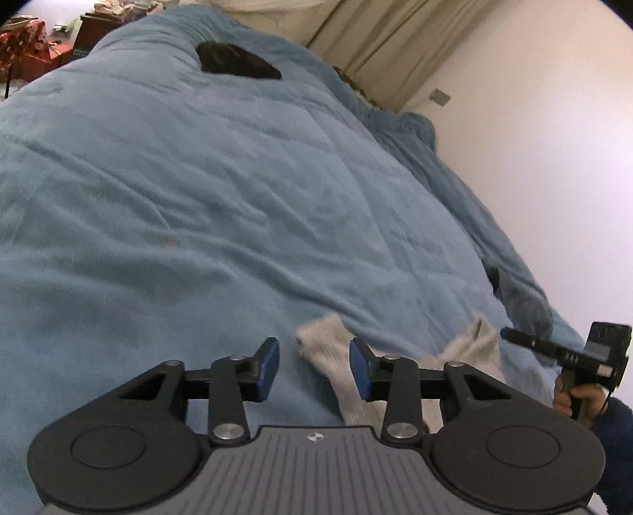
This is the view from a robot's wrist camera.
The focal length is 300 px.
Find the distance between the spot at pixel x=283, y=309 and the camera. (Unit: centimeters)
24.9 centimetres.
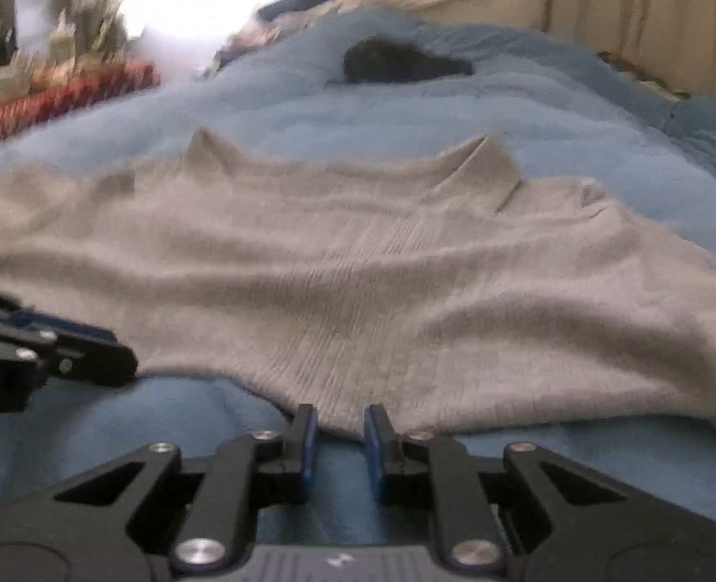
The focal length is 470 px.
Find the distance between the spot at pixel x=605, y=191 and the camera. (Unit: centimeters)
27.9 centimetres.
